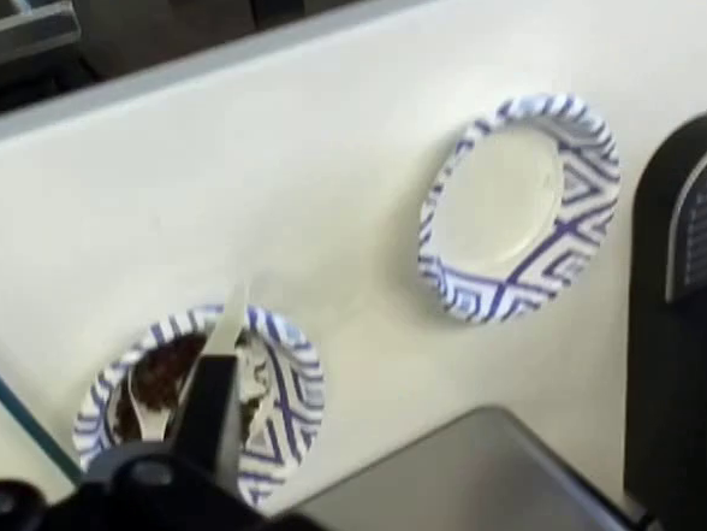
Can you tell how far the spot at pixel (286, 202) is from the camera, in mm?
502 millimetres
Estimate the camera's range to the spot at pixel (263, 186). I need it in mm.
491 millimetres
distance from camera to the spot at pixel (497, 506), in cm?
57.0 centimetres
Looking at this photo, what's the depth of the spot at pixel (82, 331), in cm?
47.8 centimetres
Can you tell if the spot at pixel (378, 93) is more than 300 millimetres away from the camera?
yes
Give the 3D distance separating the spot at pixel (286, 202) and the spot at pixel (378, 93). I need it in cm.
8.0 centimetres
